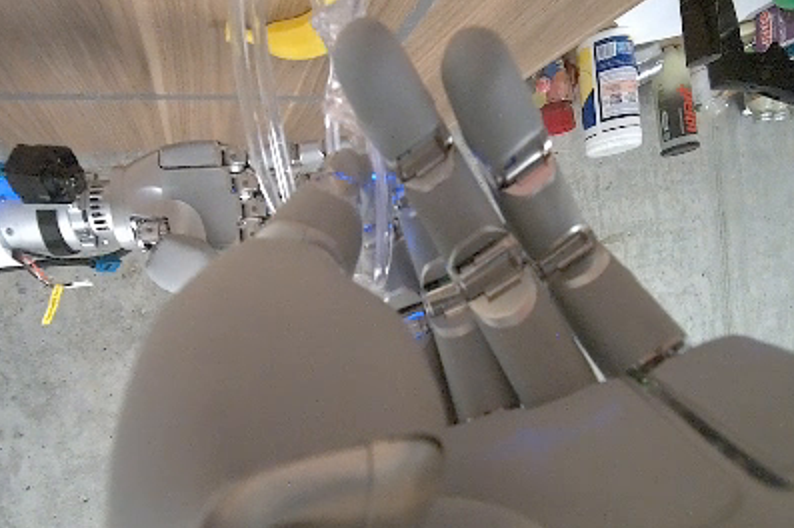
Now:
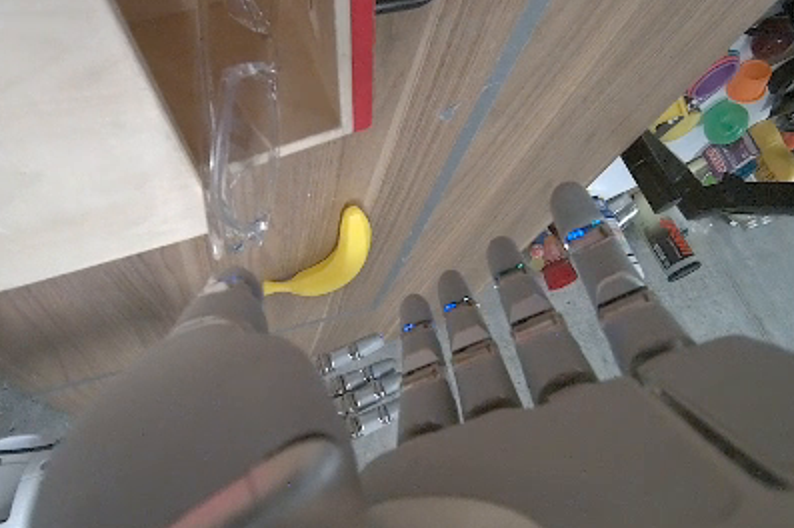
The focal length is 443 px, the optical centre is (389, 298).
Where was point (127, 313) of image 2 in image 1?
[51, 15]
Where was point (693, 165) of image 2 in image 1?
[743, 26]
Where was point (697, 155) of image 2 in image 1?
[750, 16]
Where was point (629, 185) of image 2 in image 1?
[667, 31]
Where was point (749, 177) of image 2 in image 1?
[792, 57]
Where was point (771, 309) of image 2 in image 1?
[739, 209]
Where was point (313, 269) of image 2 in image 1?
[289, 22]
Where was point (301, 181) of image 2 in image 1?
out of view
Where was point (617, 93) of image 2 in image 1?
out of view
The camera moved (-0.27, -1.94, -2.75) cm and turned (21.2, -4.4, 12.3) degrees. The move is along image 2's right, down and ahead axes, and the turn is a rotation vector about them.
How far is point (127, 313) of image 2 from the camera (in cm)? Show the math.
In image 1: (51, 15)
Lens distortion: small, but non-square pixels can throw off triangulation
Depth ≈ 47.3 cm
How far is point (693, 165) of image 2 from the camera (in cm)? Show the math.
In image 1: (743, 26)
Lens distortion: small, but non-square pixels can throw off triangulation
Depth ≈ 107.1 cm
